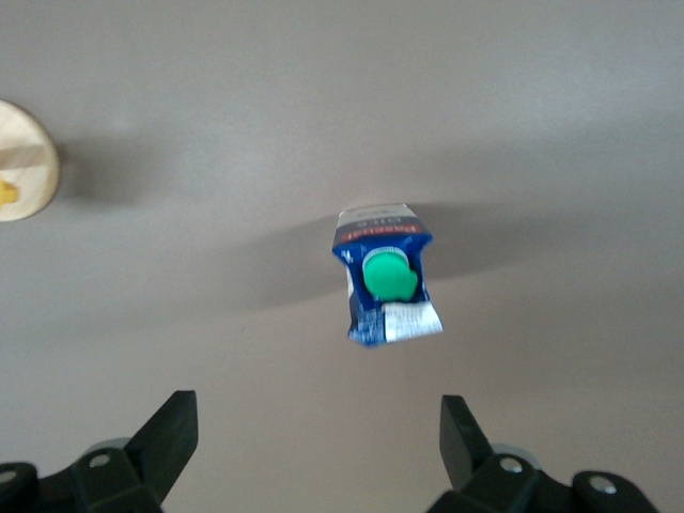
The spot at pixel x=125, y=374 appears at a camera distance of 51.2 centimetres.
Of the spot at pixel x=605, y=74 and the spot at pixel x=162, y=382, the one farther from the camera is the spot at pixel x=162, y=382.
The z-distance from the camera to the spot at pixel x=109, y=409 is 52.3 centimetres.
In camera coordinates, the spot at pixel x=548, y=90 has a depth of 43.2 centimetres.
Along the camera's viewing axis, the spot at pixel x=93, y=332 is 49.9 centimetres out.
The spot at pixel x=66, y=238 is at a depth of 47.2 centimetres.
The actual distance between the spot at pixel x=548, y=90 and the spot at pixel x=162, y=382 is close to 55.7 centimetres.
